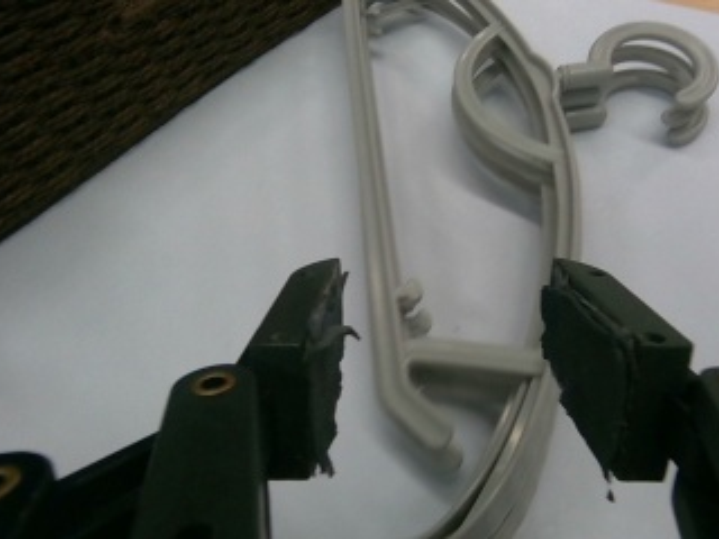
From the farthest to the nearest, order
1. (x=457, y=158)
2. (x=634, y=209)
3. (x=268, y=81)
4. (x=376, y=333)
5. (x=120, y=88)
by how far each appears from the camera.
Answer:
(x=268, y=81) > (x=120, y=88) > (x=457, y=158) > (x=634, y=209) > (x=376, y=333)

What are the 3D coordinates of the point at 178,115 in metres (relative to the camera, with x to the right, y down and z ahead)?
(-0.127, -0.109, 0.357)

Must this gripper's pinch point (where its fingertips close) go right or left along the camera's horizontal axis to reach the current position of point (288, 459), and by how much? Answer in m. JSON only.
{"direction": "left", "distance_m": 0.030}

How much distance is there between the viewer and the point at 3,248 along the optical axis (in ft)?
1.039

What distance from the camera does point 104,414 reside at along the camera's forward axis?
0.234 meters

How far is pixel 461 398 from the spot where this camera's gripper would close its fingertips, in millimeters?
94

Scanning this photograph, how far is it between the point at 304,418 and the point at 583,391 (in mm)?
47

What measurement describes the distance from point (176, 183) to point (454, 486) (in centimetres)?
24.4

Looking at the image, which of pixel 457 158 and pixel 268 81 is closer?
pixel 457 158

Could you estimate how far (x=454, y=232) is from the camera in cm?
24.4

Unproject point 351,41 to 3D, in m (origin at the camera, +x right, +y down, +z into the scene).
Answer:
(-0.005, -0.148, 0.317)

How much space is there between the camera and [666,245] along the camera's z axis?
212mm

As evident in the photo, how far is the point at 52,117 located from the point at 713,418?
35.1cm

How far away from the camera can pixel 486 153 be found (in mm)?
245

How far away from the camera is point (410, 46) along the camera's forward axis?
0.345 m

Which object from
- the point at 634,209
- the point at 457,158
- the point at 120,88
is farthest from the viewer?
the point at 120,88

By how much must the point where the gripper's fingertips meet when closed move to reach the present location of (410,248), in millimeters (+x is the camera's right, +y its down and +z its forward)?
(7, -17, 135)

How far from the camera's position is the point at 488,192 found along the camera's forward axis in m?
0.253

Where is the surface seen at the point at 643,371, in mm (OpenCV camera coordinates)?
(41, 15, 66)

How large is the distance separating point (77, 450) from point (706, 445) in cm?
24.5

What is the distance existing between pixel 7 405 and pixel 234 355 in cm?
11.4

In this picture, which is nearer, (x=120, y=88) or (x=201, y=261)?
(x=201, y=261)

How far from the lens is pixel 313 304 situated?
8.6 cm

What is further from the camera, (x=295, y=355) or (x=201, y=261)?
(x=201, y=261)

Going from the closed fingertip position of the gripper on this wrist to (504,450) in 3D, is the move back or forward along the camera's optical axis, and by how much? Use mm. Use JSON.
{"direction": "forward", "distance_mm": 51}

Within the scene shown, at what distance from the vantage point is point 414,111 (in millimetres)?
304

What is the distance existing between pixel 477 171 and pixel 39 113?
255 mm
